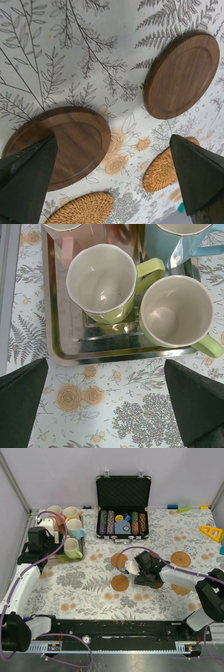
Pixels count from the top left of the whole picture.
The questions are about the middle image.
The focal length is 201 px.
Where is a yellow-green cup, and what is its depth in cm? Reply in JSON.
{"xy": [101, 282], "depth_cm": 32.2}
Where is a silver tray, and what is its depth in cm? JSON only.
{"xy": [60, 350], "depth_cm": 34.0}
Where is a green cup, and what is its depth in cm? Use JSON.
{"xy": [175, 312], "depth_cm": 31.7}
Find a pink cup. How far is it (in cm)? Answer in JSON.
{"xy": [79, 235], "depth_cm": 25.3}
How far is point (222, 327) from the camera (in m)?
0.313
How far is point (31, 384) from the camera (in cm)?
12.0
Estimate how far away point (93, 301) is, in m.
0.331
